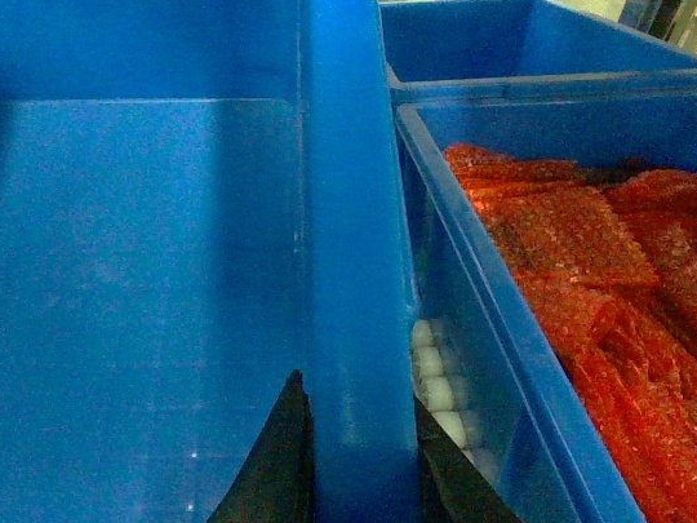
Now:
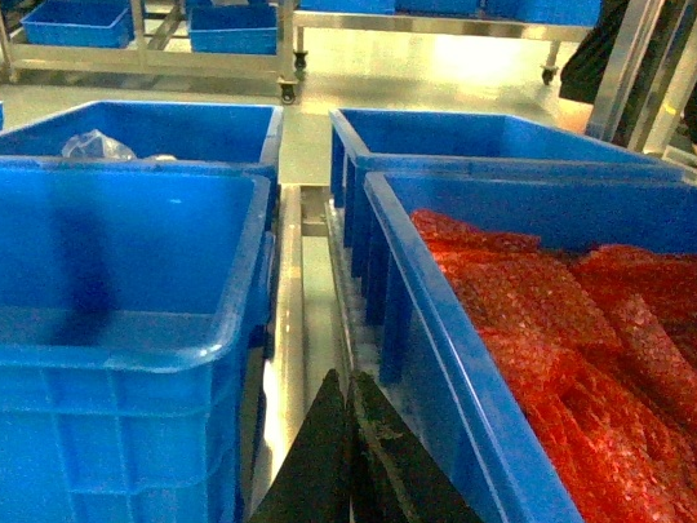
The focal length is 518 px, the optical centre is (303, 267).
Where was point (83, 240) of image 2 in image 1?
hidden
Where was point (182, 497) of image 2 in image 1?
hidden
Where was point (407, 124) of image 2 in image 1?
[425, 19]
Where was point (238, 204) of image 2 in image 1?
hidden
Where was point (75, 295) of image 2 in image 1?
hidden
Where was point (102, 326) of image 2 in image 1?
hidden
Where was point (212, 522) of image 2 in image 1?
hidden
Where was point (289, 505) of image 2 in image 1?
on the gripper
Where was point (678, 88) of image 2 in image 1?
out of view
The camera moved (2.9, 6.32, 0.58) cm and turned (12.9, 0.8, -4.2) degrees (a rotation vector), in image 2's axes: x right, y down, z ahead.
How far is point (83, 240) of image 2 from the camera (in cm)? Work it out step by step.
In image 1: hidden, so can't triangulate
Depth by eye ≈ 54.5 cm
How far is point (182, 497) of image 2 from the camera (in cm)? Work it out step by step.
In image 1: hidden, so can't triangulate
Depth by eye ≈ 26.0 cm
